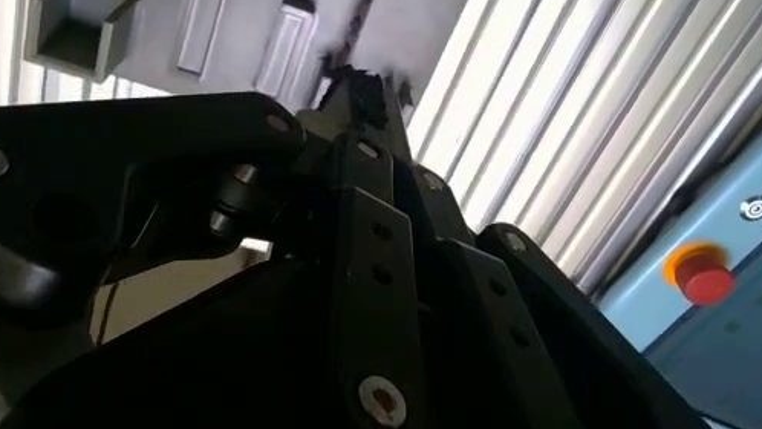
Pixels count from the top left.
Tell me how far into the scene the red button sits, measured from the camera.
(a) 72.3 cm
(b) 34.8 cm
b
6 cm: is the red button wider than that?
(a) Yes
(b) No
b
